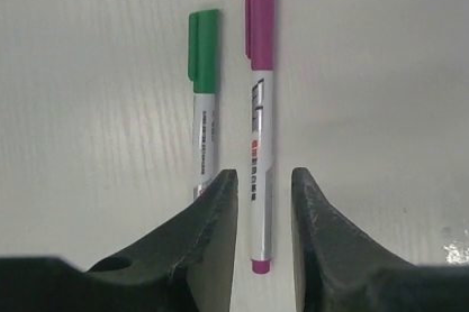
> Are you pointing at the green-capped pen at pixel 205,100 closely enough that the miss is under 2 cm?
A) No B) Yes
A
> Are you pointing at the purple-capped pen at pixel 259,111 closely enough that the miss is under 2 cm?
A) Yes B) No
B
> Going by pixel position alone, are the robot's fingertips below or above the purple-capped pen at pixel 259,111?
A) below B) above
A
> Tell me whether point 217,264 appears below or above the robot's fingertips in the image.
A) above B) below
B
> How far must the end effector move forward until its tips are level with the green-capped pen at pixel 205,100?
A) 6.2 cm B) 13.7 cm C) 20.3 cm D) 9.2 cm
A
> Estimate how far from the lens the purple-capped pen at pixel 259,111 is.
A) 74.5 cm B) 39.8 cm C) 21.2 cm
C
